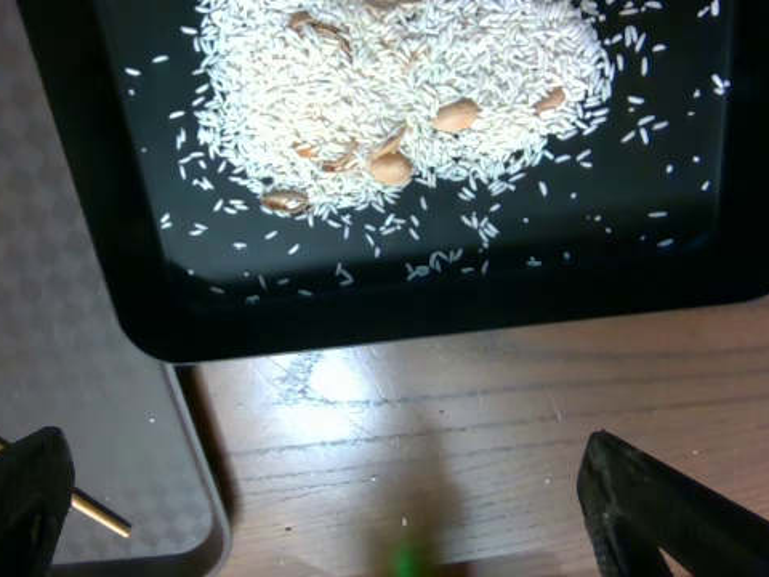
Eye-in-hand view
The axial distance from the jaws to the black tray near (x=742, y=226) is 13.2cm.
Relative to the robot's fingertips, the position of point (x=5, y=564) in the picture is lower.
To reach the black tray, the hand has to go right.
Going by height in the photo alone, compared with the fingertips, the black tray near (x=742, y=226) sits higher.
